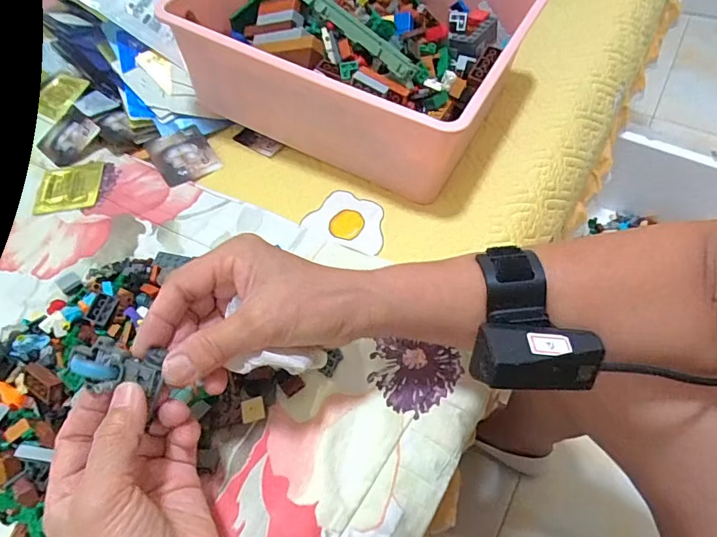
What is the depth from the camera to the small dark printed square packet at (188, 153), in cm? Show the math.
Edges: (156, 168), (209, 143)
Real size across the line of sight ≈ 6.1 cm
Apparent size = sqrt((209 - 156)^2 + (168 - 143)^2) = 59 px
Focal length ≈ 480 px
Depth = focal length * real size / apparent size = 480 * 6.1 / 59 = 49.6 cm
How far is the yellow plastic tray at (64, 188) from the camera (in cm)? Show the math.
Edges: (33, 214), (104, 163)
Real size across the line of sight ≈ 9.0 cm
Apparent size = sqrt((104 - 33)^2 + (214 - 163)^2) = 87 px
Depth = focal length * real size / apparent size = 480 * 9.0 / 87 = 49.7 cm
